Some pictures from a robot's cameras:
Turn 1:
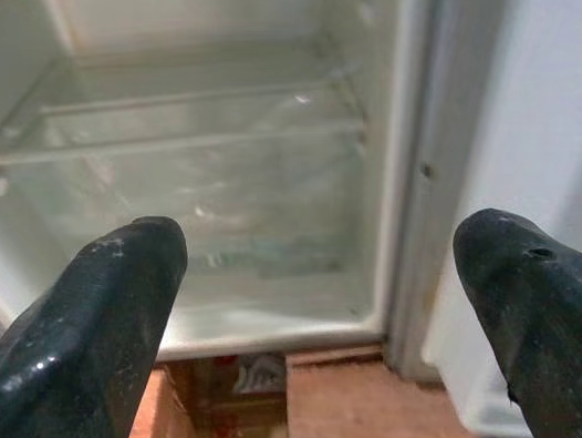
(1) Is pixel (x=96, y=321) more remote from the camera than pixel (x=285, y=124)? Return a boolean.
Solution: False
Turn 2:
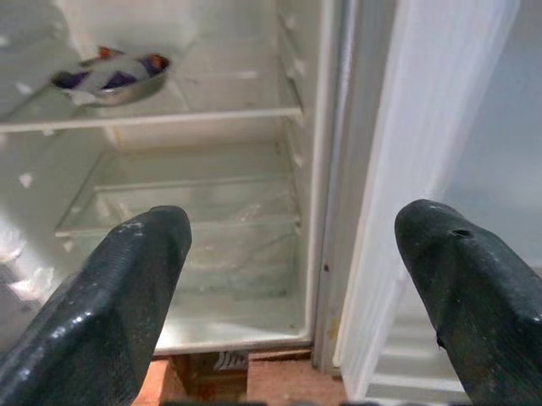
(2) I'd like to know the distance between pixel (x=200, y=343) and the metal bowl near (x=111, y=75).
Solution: ~46.7 centimeters
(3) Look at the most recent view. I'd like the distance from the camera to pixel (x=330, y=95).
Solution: ~31.8 centimeters
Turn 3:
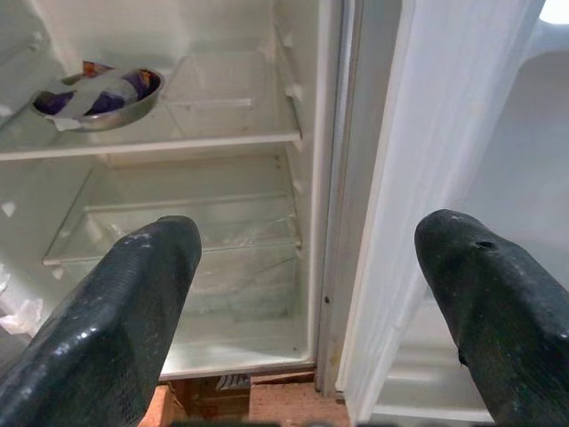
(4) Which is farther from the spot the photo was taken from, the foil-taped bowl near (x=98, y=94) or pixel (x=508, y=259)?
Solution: The foil-taped bowl near (x=98, y=94)
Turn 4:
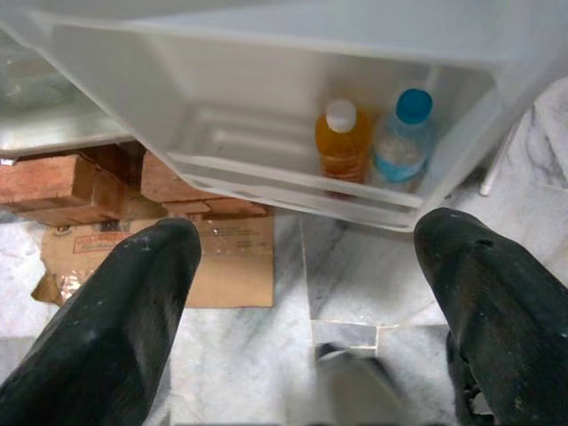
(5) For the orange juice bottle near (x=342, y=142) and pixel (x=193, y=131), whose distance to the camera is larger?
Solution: Pixel (x=193, y=131)
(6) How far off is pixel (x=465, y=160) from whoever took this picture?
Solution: ~32.9 centimeters
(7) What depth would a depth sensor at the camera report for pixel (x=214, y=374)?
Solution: ~73.7 centimeters
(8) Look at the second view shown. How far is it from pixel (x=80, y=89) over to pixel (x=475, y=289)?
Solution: ~48.5 centimeters
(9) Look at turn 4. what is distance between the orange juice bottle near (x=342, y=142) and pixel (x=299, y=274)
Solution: ~41.3 centimeters
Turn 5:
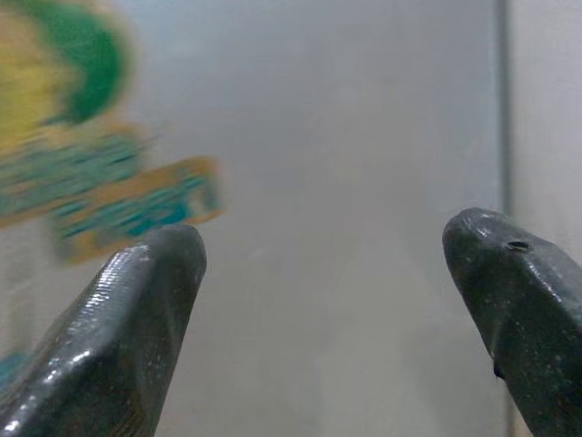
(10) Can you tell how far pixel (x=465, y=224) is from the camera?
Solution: ~9.2 centimeters
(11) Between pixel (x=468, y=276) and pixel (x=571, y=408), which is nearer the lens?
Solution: Pixel (x=571, y=408)
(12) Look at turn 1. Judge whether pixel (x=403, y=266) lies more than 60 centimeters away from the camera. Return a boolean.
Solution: False
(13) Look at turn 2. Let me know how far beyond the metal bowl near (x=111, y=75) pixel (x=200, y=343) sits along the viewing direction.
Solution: ~17.4 centimeters
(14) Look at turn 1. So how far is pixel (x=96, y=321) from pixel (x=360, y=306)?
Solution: ~50.9 centimeters
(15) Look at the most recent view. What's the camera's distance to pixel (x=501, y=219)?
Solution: ~8.9 centimeters
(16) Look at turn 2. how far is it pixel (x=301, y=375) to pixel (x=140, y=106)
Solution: ~52.6 centimeters
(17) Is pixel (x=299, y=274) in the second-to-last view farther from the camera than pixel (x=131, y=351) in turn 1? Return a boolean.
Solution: True
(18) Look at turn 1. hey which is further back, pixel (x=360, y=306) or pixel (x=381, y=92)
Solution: Pixel (x=360, y=306)
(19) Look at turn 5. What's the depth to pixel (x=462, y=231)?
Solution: ~9.3 centimeters
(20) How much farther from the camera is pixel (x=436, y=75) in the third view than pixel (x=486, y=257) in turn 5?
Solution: 10.5 centimeters
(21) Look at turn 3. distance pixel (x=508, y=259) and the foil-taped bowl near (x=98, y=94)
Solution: ~50.0 centimeters
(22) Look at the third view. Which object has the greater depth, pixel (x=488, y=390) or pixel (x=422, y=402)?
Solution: Pixel (x=422, y=402)
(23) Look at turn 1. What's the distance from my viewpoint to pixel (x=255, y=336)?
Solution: ~53.6 centimeters
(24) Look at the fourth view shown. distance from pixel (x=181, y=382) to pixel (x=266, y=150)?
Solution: ~52.5 centimeters
